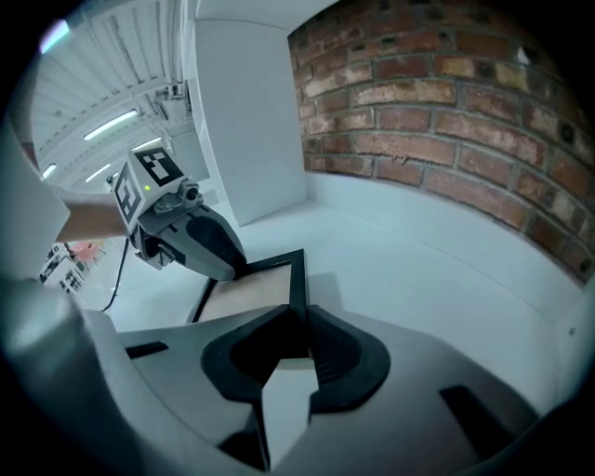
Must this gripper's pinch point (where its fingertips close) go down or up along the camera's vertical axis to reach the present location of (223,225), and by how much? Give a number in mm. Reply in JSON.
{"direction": "up", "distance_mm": 68}

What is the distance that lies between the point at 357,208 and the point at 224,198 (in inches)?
19.39

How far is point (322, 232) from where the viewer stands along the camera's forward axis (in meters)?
0.272

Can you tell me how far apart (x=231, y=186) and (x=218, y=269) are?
206 mm

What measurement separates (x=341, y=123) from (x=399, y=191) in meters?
0.249

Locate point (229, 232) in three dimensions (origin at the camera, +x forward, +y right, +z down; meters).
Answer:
(0.197, -0.104, -0.004)

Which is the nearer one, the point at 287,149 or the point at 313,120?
the point at 287,149

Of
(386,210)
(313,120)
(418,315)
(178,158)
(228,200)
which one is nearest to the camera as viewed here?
(418,315)

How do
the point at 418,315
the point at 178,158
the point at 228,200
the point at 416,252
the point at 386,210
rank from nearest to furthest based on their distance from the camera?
1. the point at 418,315
2. the point at 416,252
3. the point at 386,210
4. the point at 228,200
5. the point at 178,158

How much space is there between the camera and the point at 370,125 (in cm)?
26.0

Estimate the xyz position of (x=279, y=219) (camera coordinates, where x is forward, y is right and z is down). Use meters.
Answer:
(0.335, -0.048, -0.038)

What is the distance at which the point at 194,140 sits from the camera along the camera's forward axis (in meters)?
1.622

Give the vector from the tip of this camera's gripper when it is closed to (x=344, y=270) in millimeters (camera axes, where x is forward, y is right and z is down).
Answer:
(89, 72, -3)

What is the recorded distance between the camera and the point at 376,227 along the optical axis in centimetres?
26.2

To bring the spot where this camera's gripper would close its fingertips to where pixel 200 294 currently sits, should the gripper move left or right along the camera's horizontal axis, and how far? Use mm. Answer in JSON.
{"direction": "left", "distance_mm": 137}

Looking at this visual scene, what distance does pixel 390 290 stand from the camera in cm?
15.7

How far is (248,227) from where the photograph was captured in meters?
0.328

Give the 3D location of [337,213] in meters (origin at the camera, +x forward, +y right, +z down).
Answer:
(0.327, 0.092, -0.053)

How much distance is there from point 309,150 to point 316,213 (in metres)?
0.267

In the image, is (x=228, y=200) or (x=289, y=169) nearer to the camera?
(x=228, y=200)

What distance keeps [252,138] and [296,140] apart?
0.391 feet

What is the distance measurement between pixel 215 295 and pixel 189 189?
0.145 meters

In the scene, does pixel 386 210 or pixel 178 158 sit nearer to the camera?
pixel 386 210

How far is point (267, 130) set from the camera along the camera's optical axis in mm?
275

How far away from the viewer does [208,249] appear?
0.495ft

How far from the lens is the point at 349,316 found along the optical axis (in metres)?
0.142

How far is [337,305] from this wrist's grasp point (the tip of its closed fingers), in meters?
0.079
